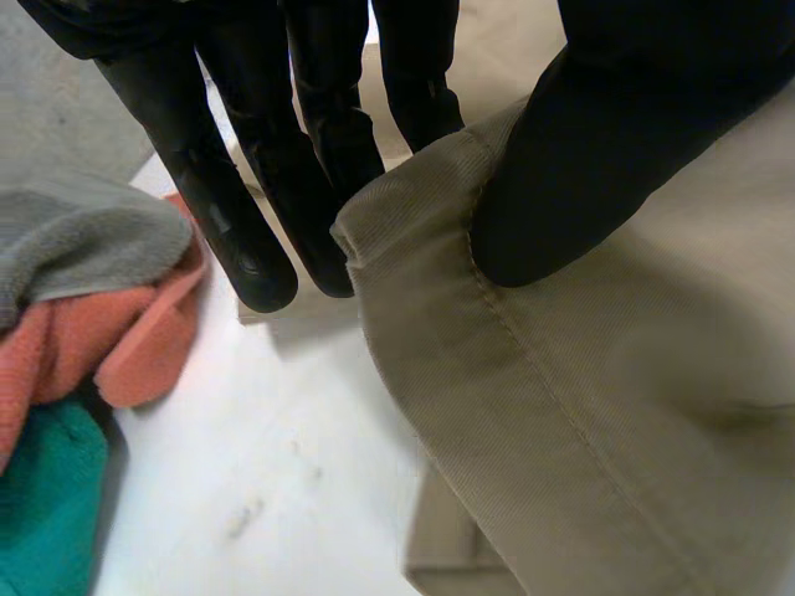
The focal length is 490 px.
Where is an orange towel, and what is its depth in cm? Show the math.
Location: (126, 335)
Opposite edges: (73, 298), (125, 407)
Size in the image = sqrt((125 - 73)**2 + (407 - 298)**2) = 121 px
Real size ~ 7.8 cm
Depth = focal length * real size / size in the image = 490 * 7.8 / 121 = 31.6 cm
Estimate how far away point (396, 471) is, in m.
0.219
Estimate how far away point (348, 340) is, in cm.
27.2
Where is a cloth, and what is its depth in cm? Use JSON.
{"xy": [81, 235], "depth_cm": 31.6}
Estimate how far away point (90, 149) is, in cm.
62.4
